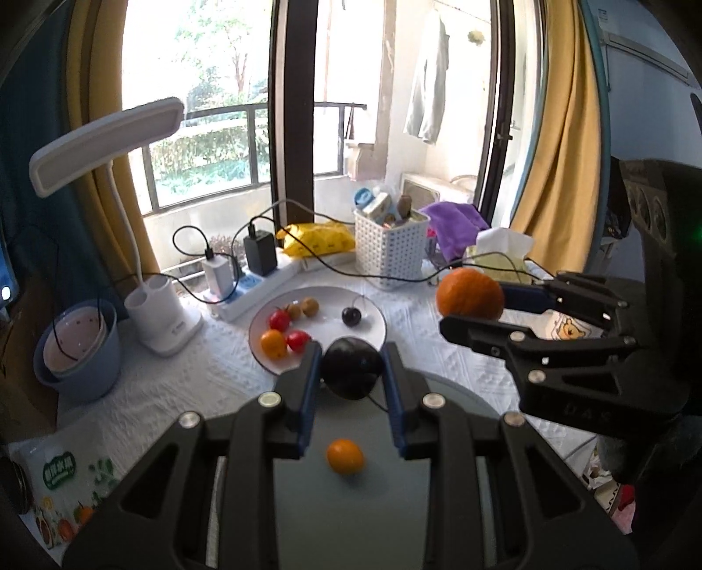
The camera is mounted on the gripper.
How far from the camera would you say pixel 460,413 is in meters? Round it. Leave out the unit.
0.07
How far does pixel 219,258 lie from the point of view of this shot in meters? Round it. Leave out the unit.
0.37
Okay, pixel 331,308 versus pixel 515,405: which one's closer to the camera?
pixel 515,405
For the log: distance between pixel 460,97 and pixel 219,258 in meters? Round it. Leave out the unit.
1.54
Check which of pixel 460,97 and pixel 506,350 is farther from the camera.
pixel 460,97
